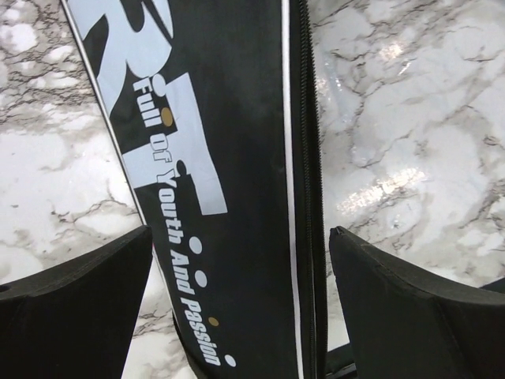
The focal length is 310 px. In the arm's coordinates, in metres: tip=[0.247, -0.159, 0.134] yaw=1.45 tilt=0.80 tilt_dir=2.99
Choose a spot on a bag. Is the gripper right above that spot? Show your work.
Bag: at (229, 174)
Going straight down, the gripper lands at: (241, 225)
Error right in the picture ≈ -0.006 m
Error up in the picture ≈ 0.028 m
Picture right, in the arm's axes = (cos(yaw), sin(yaw)) = (cos(1.45), sin(1.45)) = (0.121, 0.993)
Picture up, in the arm's axes = (-sin(yaw), cos(yaw)) = (-0.993, 0.121)
Move = error right × picture right + error up × picture up = -0.006 × (0.121, 0.993) + 0.028 × (-0.993, 0.121) = (-0.029, -0.003) m
New position = tip + move = (0.247, -0.159) + (-0.029, -0.003) = (0.218, -0.162) m
Length of the move = √((-0.029)² + (-0.003)²) = 0.029 m
Lined up (within 0.02 m)? 0.029 ≥ 0.02, so no
